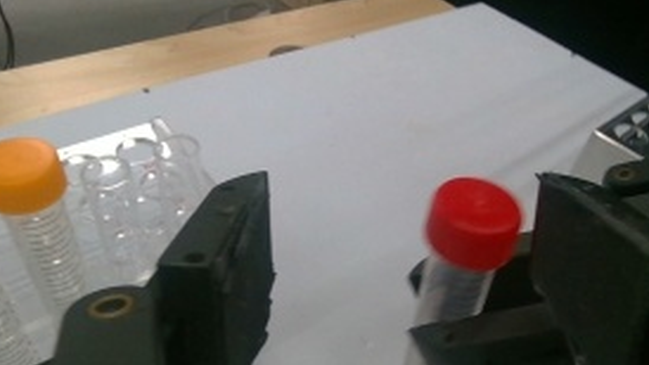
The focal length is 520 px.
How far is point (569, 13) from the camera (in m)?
1.057
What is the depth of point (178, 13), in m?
1.914
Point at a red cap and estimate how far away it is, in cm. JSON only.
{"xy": [474, 219], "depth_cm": 11.2}
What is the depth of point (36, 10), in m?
1.779
